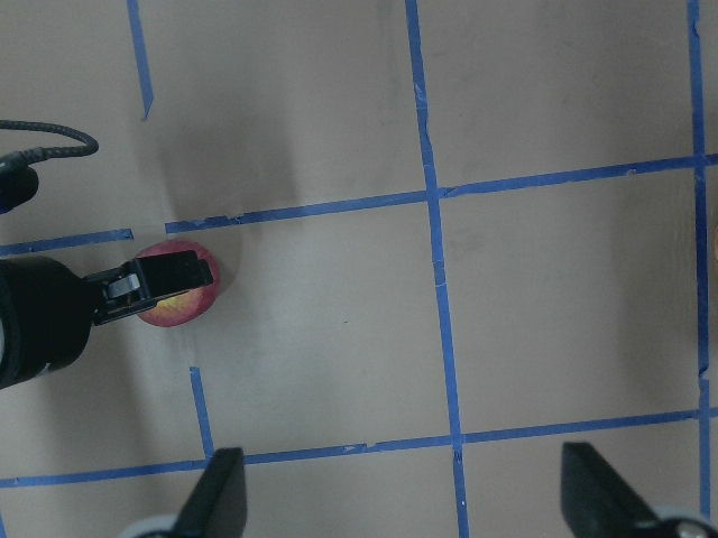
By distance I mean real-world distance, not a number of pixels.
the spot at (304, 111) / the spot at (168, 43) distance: 0.134 meters
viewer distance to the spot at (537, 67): 0.455 meters
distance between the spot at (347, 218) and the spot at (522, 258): 0.166 meters
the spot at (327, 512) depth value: 0.532 meters
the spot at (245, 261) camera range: 0.492 meters
